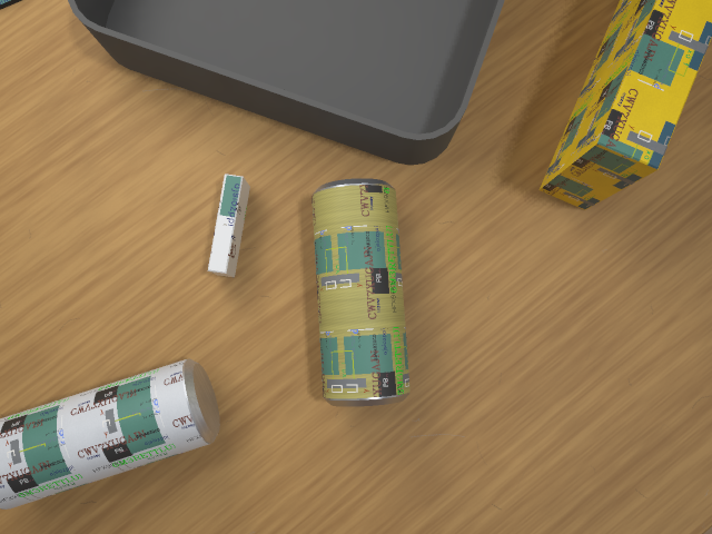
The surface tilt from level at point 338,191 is 21°.
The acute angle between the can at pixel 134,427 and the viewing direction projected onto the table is 72°.
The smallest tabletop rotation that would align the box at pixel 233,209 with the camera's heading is 9°.
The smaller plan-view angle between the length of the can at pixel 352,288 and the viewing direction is 3°.
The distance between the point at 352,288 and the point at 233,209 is 0.09 metres.
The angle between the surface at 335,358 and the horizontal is 41°.
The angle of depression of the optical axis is 84°.
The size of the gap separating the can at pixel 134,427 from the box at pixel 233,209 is 0.06 metres.
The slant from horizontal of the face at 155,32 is 0°.
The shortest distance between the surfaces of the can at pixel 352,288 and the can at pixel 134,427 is 0.07 metres.
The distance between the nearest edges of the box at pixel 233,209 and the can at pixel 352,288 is 0.04 metres.
